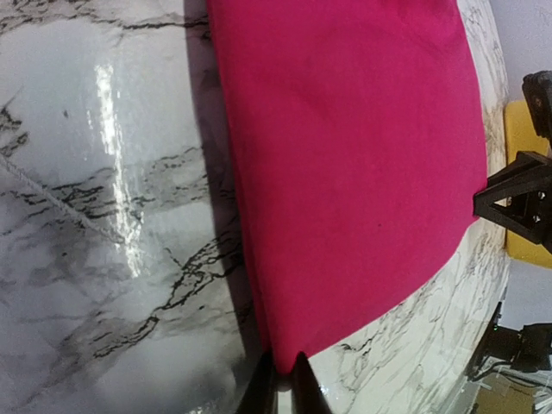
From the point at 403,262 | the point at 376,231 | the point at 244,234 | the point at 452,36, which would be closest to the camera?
the point at 244,234

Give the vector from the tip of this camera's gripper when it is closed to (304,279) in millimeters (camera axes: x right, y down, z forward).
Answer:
(6, -31, 1)

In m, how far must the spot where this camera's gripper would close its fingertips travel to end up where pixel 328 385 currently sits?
0.046

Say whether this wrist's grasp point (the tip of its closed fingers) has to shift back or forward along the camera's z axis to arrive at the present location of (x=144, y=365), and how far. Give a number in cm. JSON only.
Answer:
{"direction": "back", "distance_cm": 2.4}

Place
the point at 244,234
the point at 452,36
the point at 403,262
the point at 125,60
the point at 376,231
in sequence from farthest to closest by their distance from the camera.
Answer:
the point at 452,36 > the point at 403,262 > the point at 376,231 > the point at 244,234 > the point at 125,60

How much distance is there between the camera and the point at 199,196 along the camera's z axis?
0.251 ft

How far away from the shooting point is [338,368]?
0.123 metres

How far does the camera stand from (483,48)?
11.06 inches

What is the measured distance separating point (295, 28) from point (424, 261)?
0.465 ft

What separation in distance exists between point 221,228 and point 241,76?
0.043 m

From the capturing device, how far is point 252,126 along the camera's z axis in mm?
77

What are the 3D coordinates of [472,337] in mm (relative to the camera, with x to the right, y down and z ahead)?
(271, 177, 326)

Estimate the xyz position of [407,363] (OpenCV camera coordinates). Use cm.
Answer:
(9.1, 10.8, 17.7)

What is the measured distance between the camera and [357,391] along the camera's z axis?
138 mm

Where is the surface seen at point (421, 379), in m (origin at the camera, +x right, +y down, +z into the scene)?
(0.122, 0.145, 0.205)

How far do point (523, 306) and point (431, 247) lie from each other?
669mm

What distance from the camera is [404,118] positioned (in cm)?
12.5

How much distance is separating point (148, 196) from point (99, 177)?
0.014 m

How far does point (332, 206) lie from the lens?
0.098 metres

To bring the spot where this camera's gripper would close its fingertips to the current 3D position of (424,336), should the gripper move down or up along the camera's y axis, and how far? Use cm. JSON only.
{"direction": "down", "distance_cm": 4.1}

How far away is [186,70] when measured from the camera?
70 mm

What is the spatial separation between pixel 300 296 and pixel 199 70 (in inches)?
2.99

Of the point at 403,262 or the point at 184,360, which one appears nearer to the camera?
the point at 184,360

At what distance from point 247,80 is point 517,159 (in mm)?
260

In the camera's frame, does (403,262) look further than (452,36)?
No

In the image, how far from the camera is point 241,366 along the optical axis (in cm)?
8.9
